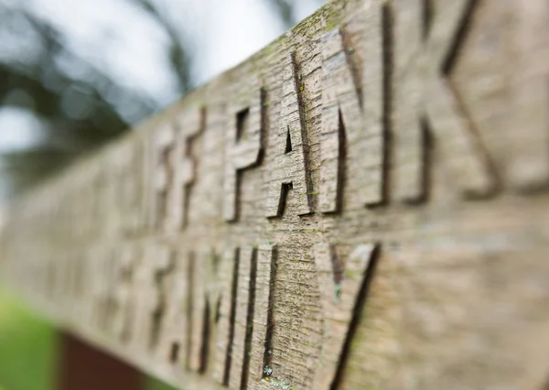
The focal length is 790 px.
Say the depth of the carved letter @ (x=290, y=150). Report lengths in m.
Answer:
0.201 m from the camera.
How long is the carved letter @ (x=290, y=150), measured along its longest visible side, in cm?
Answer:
Best guess, 4.1 cm.
